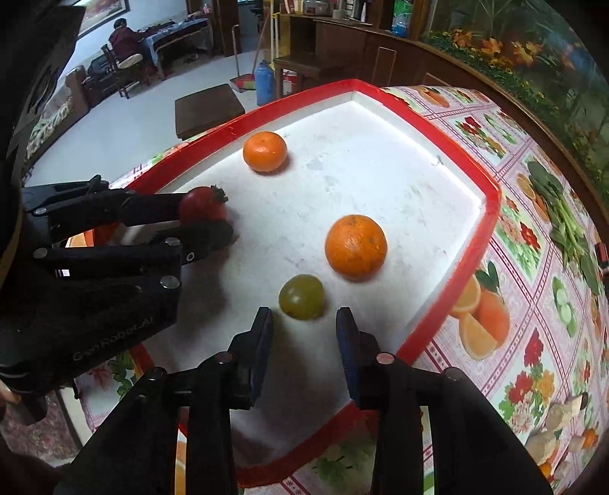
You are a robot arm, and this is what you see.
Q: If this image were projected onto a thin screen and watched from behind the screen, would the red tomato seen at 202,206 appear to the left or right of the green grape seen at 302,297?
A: Right
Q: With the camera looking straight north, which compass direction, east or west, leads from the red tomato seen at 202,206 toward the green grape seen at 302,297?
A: East
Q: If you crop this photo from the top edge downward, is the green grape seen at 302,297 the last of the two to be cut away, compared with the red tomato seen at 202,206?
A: Yes
